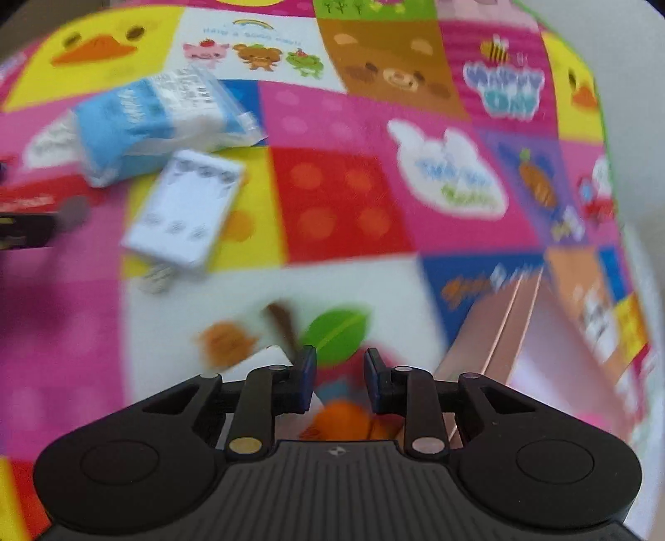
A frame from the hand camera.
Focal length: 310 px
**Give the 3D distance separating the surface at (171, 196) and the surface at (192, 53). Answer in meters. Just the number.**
0.215

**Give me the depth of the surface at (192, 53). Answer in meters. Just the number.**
0.237

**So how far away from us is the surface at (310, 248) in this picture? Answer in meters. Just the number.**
0.192

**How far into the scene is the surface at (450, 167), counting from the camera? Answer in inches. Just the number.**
11.6

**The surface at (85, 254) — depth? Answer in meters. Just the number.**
0.135

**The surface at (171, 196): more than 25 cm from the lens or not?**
No.

